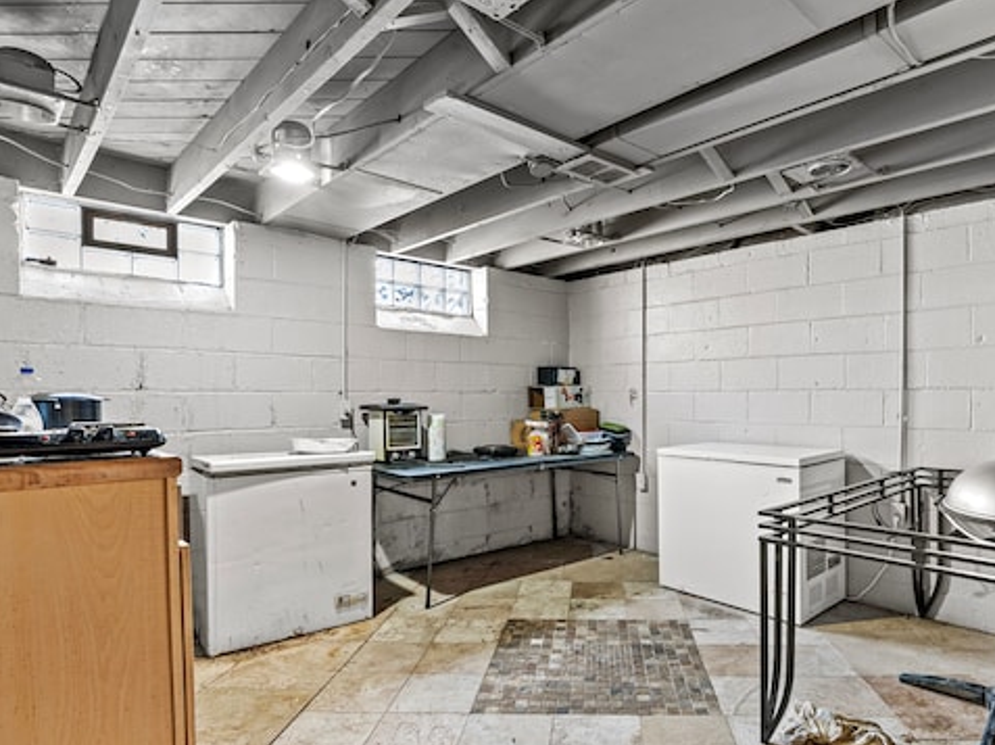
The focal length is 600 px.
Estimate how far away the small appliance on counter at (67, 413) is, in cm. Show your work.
Endpoints: (32, 403), (103, 401)
True span ~ 26.4 cm
Apparent span = sqrt((103 - 32)**2 + (403 - 401)**2) = 71 px
Depth = focal length * true span / apparent span = 600 * 26.4 / 71 = 223.1 cm
